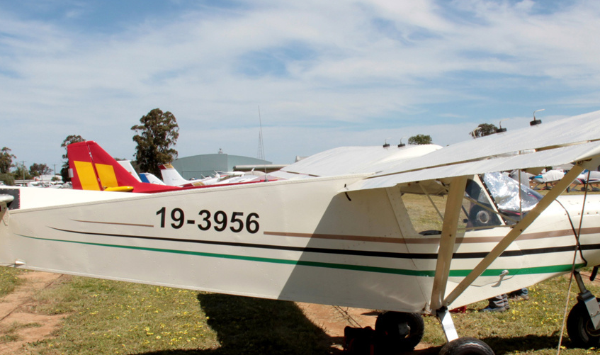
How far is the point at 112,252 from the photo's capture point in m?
5.69

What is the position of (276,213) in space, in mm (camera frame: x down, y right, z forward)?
(380, -224, 5482)

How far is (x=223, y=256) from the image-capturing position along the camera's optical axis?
18.2 feet

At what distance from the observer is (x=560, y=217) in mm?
5671

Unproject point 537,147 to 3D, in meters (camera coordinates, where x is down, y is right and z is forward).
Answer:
(-0.22, 1.69, 3.66)

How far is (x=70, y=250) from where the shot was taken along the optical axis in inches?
225

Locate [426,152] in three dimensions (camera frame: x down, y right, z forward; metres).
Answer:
(-0.36, 1.88, 7.81)

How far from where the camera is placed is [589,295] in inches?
231

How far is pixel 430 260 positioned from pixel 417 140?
45.0m

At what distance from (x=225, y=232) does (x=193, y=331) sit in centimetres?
267

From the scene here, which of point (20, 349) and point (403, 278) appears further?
point (20, 349)

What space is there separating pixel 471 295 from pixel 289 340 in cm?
272

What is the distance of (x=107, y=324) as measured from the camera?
805cm

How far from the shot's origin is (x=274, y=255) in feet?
17.9

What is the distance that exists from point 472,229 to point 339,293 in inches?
61.5

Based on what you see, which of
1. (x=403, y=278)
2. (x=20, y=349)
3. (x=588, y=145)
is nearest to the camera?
(x=588, y=145)

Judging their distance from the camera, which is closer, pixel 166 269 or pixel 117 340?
pixel 166 269

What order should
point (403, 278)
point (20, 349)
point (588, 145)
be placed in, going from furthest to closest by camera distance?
point (20, 349)
point (403, 278)
point (588, 145)

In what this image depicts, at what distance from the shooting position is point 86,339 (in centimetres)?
730

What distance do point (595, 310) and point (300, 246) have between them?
11.6 ft

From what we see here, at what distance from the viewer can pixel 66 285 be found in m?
11.3

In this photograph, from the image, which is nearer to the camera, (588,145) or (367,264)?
(588,145)

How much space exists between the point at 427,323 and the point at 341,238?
3.12 m
